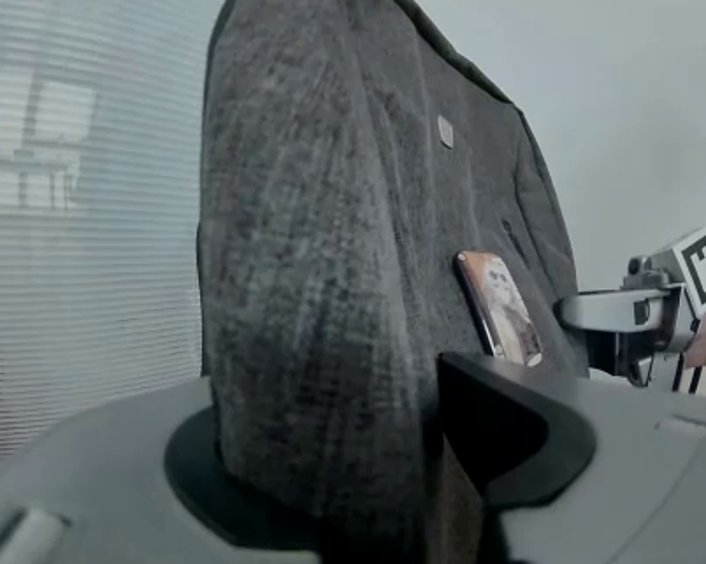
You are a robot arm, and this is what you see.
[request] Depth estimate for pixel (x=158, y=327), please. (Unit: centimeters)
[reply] roughly 67.6 centimeters
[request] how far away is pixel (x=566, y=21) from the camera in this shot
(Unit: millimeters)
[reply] roughly 333 millimeters
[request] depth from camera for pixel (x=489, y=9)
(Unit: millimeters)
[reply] roughly 445 millimeters
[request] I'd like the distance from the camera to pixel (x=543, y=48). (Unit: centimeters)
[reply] roughly 39.7 centimeters
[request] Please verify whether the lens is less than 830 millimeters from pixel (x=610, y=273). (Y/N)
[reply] Y
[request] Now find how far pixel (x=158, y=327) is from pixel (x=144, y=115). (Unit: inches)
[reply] roughly 21.5 inches
